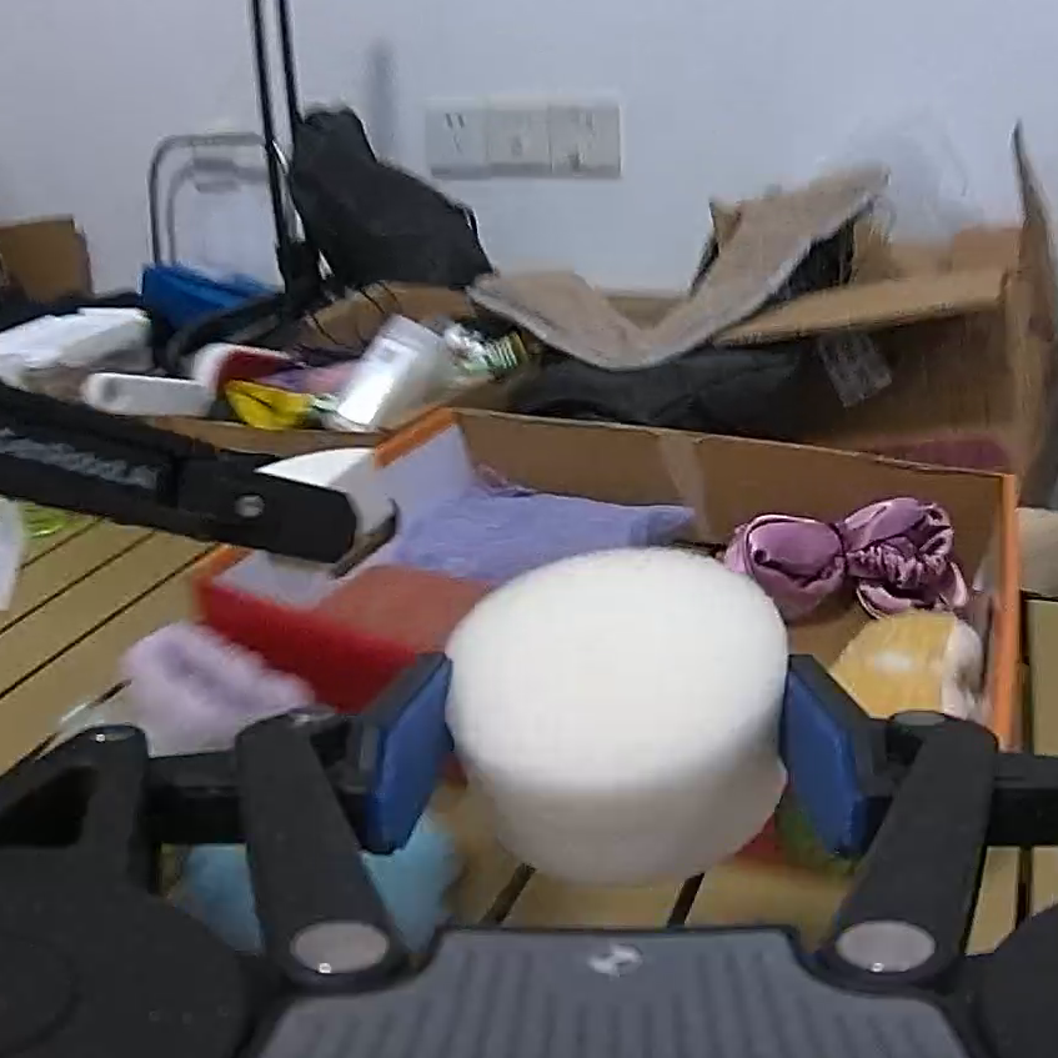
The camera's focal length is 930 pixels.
width of the round white sponge at [617, 685]? Report lengths in centimeters. -> My estimate is 4.5 cm.
How much distance separates the camera from the round white sponge at [617, 685]? Report lengths in centimeters. -> Depth: 12.4 cm.
